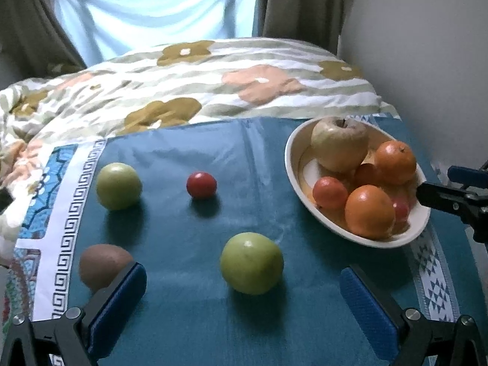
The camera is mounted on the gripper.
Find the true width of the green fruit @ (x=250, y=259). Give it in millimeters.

53 millimeters wide.

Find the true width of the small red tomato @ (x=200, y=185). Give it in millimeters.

33 millimeters wide.

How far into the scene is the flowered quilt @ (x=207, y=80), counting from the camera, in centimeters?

Somewhere near 74.3 centimeters.

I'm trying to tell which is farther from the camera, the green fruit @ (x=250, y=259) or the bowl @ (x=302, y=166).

The bowl.

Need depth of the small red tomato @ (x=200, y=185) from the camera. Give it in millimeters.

Roughly 241 millimeters.

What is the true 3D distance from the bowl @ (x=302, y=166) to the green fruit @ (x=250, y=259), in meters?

Around 0.153 meters.

